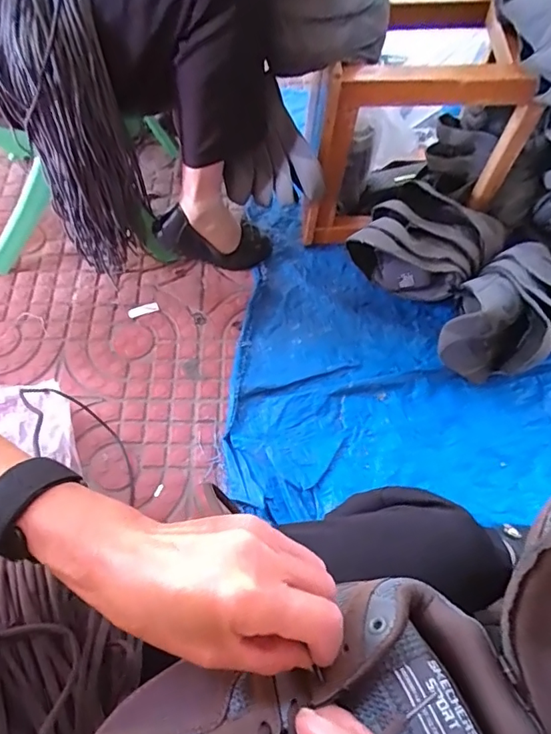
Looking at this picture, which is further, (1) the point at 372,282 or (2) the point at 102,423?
(1) the point at 372,282

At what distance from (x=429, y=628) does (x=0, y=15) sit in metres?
0.760

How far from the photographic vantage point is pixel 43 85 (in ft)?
2.253

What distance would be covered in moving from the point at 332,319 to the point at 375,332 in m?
0.080

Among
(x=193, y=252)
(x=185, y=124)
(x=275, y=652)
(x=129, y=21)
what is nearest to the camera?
(x=275, y=652)

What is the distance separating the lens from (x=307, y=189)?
88.1cm

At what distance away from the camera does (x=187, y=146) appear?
790 mm

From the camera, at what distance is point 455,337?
822 millimetres

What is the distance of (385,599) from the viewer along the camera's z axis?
0.237 metres

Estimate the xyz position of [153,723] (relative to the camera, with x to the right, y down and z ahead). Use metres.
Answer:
(-0.060, 0.177, 0.222)

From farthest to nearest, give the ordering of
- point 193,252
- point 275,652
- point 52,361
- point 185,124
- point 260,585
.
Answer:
point 193,252
point 52,361
point 185,124
point 275,652
point 260,585

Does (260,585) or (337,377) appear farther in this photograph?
(337,377)

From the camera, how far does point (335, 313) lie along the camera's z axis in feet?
3.101

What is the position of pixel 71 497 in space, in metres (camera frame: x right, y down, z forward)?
(-0.102, 0.066, 0.235)

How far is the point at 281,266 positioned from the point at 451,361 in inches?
13.87

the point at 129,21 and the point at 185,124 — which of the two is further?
the point at 185,124

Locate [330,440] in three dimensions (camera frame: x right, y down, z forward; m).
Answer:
(0.083, 0.126, 0.812)

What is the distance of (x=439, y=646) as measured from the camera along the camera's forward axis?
0.793 feet

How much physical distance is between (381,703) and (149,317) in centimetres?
79.3

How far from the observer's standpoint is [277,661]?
0.211 m

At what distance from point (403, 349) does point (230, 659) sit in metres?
0.766

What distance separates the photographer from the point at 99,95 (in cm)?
68.4

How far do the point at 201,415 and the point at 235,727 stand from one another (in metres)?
0.618
